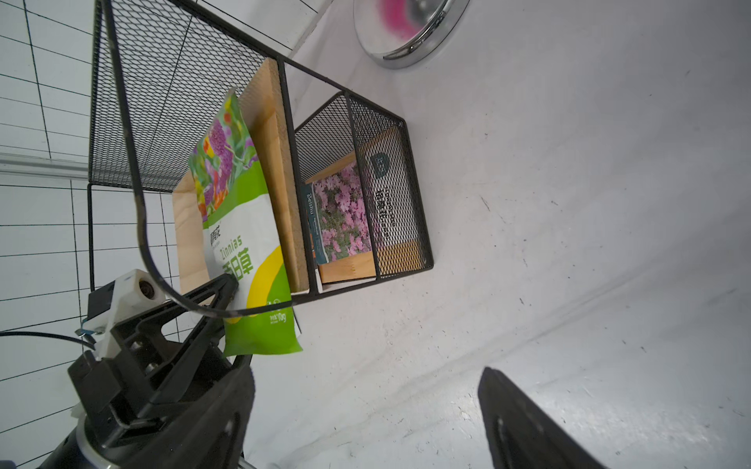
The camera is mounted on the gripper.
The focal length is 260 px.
[request] How far are the tips of the gripper jaws from the zinnia seed bag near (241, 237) in millimeters?
[reply] My estimate: 139 millimetres.
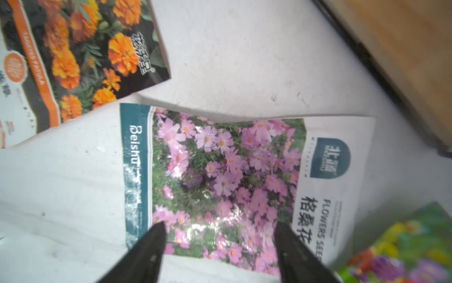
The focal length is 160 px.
[request] How far are the tips of the gripper jaws from the zinnia seed bag near (217, 179) in millimeters?
[reply] My estimate: 31 millimetres.
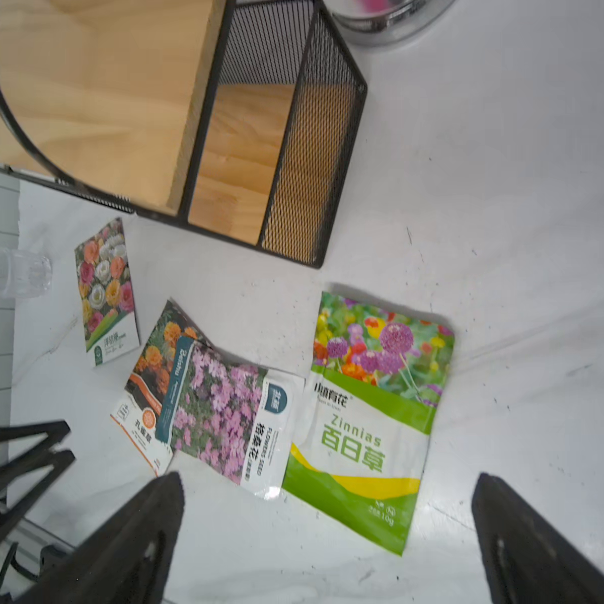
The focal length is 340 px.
[request] How far are the tips of the gripper jaws from the zinnia seed bag near (381, 355) in millimeters?
[reply] My estimate: 190 millimetres.
